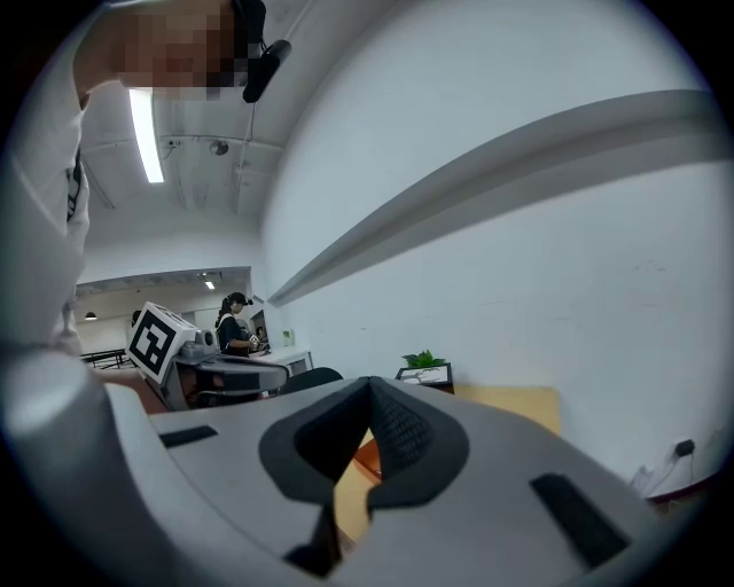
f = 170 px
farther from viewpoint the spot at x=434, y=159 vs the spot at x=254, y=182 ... The spot at x=254, y=182
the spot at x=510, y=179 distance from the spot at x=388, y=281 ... 0.66 m
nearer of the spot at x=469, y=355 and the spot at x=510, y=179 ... The spot at x=510, y=179
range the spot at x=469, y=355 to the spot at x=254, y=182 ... 3.10 m
